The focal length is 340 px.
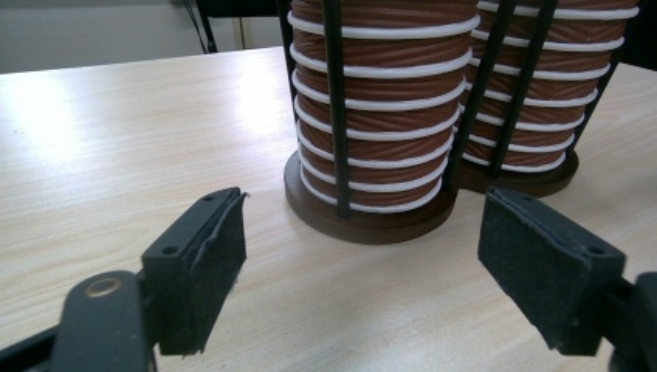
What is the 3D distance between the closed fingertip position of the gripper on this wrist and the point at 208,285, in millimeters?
55

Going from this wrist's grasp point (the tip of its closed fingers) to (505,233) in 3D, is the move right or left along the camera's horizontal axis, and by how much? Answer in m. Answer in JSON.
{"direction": "right", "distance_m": 0.037}

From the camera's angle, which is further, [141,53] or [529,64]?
[141,53]

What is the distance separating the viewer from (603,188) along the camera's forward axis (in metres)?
0.220

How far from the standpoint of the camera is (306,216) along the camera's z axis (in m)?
0.186

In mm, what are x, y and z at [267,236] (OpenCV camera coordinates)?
(-33, 27, 181)

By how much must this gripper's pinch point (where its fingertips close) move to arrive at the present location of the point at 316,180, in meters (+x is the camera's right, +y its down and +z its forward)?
(-0.016, -0.011, 0.069)

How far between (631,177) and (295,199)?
0.760ft

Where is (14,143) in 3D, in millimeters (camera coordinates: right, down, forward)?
(-243, -33, 258)

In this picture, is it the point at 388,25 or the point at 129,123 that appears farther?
the point at 129,123

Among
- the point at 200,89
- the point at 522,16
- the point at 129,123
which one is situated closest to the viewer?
the point at 522,16

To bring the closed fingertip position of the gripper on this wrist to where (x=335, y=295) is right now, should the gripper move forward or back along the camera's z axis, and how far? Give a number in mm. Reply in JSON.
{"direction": "forward", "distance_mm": 38}

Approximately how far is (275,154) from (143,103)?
170mm

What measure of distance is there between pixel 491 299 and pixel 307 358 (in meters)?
0.086

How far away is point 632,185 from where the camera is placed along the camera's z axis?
0.729 ft

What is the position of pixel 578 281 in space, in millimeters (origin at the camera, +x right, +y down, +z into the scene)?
(49, 19, 65)

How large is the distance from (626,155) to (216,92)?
14.45 inches

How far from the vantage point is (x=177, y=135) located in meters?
0.273

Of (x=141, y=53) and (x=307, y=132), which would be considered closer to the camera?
(x=307, y=132)

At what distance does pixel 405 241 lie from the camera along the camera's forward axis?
177 mm

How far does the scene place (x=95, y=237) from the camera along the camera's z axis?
178 millimetres

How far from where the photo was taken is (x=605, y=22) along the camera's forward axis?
161 millimetres

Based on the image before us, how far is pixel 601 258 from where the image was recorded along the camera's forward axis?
63mm

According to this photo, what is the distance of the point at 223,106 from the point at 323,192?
189mm

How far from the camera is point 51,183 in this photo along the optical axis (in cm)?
21.7

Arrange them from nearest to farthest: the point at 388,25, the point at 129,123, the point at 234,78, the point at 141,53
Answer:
the point at 388,25, the point at 129,123, the point at 234,78, the point at 141,53

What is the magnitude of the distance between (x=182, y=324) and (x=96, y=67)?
0.466m
